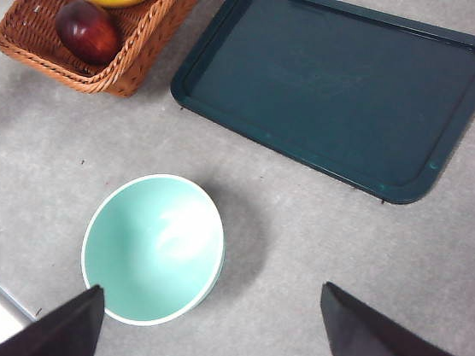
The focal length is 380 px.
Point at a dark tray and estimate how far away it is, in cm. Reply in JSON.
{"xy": [334, 90], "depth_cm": 35.6}
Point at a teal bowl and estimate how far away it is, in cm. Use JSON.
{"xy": [153, 248], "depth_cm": 36.2}
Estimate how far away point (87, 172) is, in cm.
41.4
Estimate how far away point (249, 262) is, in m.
0.331
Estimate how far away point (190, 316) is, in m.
0.331
